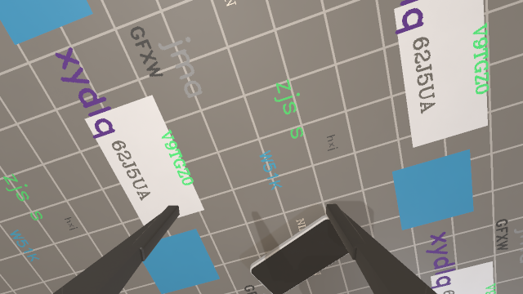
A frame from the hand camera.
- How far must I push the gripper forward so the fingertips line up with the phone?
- ~5.0 in
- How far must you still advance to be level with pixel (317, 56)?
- ~4.9 in
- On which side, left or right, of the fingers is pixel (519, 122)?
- right
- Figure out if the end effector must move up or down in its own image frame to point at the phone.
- down
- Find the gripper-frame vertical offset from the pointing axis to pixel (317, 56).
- 4.7 in up
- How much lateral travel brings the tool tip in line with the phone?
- 2.3 in right
